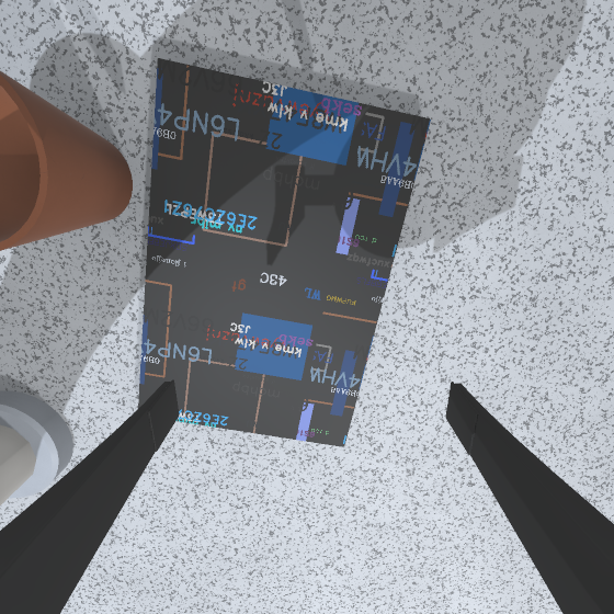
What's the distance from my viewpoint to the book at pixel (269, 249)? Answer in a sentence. The camera is 21.5 centimeters from the book at pixel (269, 249).
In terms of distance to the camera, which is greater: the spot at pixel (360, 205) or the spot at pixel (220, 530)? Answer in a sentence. The spot at pixel (220, 530) is the farther one.
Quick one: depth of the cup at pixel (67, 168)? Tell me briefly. Roughly 14.3 centimeters from the viewpoint.
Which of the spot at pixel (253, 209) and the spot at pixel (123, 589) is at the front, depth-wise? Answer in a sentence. The spot at pixel (253, 209) is the nearer one.
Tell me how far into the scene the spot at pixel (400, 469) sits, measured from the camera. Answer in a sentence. Its depth is about 28.3 centimeters.
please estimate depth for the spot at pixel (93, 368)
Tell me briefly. Roughly 25.4 centimeters.
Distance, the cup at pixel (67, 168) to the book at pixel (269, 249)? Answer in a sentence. The distance is about 11.1 centimeters.
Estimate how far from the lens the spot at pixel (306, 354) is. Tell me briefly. Roughly 23.6 centimeters from the viewpoint.
